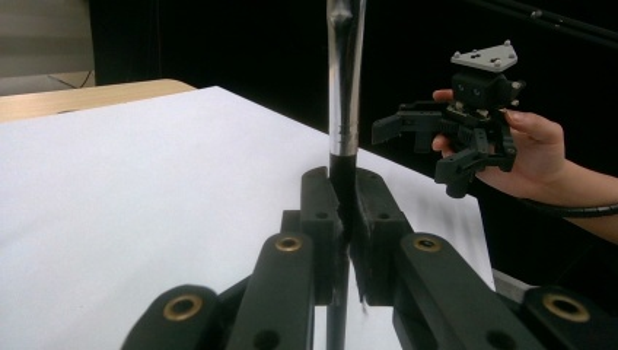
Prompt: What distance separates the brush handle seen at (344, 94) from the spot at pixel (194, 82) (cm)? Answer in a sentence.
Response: Between the brush handle seen at (344, 94) and the spot at pixel (194, 82), the distance is 139.3 cm.

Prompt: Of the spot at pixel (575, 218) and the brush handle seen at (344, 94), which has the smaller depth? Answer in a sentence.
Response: The spot at pixel (575, 218) and the brush handle seen at (344, 94) differ in depth, and the closer of them is the brush handle seen at (344, 94).

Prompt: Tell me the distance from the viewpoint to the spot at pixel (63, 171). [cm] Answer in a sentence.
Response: The spot at pixel (63, 171) appears at a camera distance of 27.4 cm.

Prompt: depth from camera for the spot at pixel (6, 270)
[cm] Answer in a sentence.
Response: The distance from the camera to the spot at pixel (6, 270) is 18.7 cm.

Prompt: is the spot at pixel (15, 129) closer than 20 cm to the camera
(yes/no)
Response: no

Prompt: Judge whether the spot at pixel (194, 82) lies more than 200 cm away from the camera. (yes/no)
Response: no

